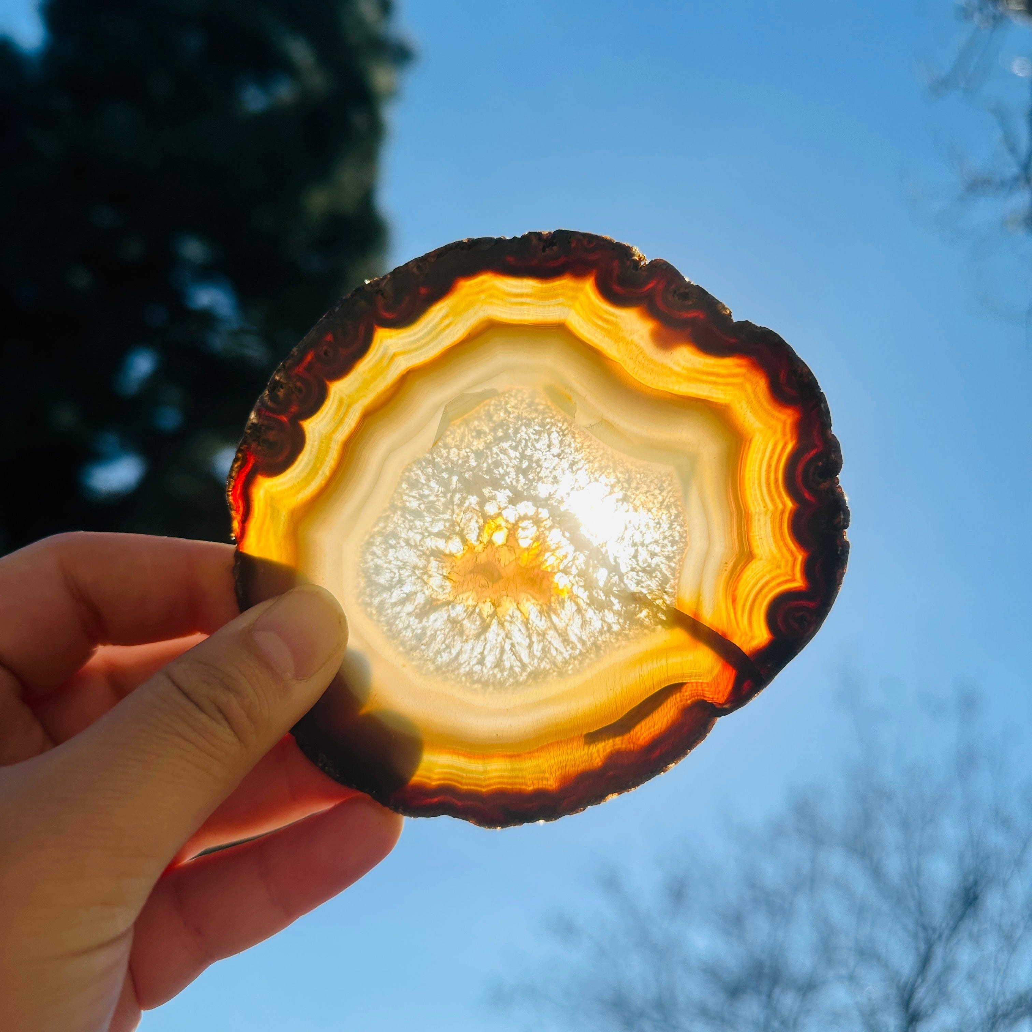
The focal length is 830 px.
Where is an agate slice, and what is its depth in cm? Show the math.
Position in the image: (539, 521)
Endpoints: (245, 604), (817, 387)
Span in pixels = sqrt((817 - 245)^2 + (604 - 387)^2) = 612 px
True span ≈ 10.2 cm
Distance = focal length * true span / span in pixels = 830 * 10.2 / 612 = 13.8 cm
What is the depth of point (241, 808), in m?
0.186
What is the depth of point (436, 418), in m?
0.137
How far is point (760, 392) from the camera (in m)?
0.130
